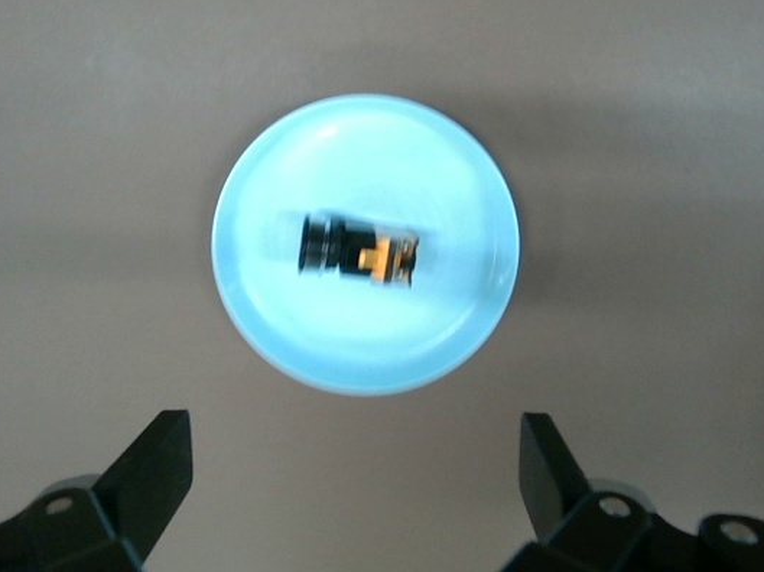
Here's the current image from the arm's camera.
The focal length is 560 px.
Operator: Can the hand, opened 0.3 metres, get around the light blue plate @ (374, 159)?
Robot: yes
